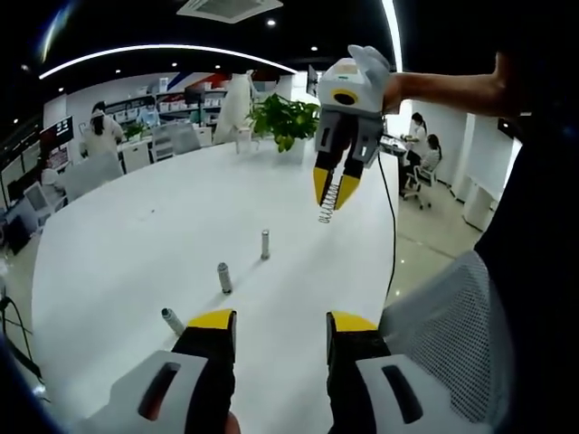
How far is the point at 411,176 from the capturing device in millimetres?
2525

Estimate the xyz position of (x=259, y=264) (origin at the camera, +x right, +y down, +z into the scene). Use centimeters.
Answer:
(-4.5, 6.9, 33.0)

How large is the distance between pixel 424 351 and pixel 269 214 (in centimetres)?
42.6

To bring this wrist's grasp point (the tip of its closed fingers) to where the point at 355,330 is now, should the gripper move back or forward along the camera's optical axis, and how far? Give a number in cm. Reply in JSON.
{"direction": "back", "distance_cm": 3.6}

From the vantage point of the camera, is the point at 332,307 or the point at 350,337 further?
the point at 332,307

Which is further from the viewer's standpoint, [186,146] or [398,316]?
[186,146]

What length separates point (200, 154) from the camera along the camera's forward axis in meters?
1.02

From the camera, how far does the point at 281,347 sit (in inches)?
8.14

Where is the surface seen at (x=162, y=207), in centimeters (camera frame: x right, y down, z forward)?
(-35.3, -5.2, 47.1)

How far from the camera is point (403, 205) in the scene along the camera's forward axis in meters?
2.52

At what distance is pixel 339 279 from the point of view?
309 millimetres

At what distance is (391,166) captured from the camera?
110.9 centimetres

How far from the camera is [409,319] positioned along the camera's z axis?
0.20m

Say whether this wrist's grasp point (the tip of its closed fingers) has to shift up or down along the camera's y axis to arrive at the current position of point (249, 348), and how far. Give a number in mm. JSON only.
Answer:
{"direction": "down", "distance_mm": 96}

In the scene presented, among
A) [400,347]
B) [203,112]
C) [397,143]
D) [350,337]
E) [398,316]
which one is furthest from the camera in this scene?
[203,112]

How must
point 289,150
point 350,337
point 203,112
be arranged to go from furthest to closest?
point 203,112 → point 289,150 → point 350,337

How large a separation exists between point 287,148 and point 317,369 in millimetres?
816

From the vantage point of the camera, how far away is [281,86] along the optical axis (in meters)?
5.04

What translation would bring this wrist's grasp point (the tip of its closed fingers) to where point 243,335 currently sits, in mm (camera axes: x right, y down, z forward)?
(-57, 86, 101)

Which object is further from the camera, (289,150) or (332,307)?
(289,150)

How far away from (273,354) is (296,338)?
38 millimetres

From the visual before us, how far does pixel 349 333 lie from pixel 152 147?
3.14 metres

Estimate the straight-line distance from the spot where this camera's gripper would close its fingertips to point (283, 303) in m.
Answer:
0.16

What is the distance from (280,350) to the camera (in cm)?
20.3

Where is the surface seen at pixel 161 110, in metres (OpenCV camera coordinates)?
(-3.368, -3.141, 3.723)

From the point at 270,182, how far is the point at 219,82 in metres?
6.21

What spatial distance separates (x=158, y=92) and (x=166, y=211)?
568.0 cm
